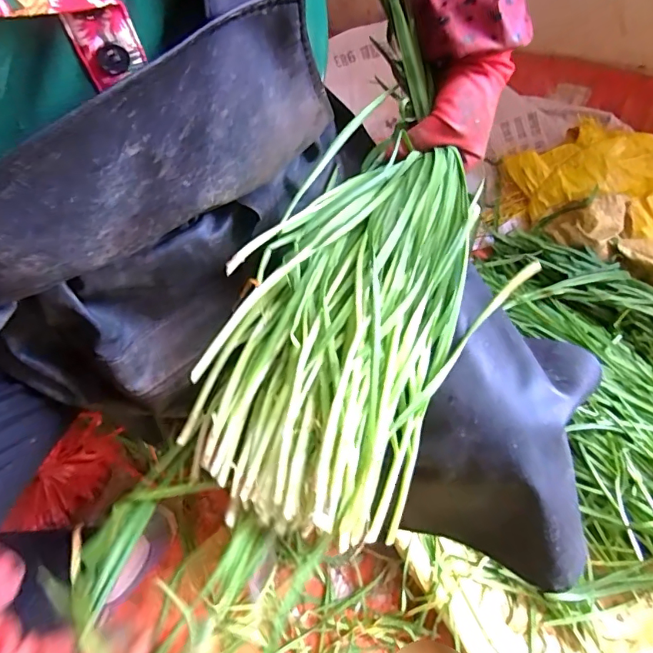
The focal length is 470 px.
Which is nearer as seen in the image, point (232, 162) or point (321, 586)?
point (232, 162)

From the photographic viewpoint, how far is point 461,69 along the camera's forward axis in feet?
1.19

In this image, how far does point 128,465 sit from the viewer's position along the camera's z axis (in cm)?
71.8

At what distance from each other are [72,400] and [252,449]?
0.569 ft

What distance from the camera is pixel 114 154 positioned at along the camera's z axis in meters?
0.20

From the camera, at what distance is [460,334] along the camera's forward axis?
35.5 centimetres

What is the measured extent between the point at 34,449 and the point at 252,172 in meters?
0.31

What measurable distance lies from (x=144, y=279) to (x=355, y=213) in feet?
0.52

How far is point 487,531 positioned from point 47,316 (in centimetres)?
38.2

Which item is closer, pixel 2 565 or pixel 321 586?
pixel 2 565

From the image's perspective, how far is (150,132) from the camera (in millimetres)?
210

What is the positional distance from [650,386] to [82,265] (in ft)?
2.50

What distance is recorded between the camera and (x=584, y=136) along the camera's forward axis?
0.81 meters

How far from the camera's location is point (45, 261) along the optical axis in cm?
22.8

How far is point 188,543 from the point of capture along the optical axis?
68.4 centimetres

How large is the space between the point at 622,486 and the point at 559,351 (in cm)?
35.3

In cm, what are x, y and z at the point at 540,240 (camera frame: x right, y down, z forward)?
(36.6, -15.3, 79.1)

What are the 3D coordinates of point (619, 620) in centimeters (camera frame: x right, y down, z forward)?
(39.6, 39.2, 67.1)

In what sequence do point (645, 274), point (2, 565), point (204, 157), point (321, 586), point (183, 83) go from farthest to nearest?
point (645, 274)
point (321, 586)
point (2, 565)
point (204, 157)
point (183, 83)

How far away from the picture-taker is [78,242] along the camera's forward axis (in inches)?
9.06

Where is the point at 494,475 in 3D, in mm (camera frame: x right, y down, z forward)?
(118, 102, 339)

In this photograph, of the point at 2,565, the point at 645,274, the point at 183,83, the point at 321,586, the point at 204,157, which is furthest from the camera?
the point at 645,274
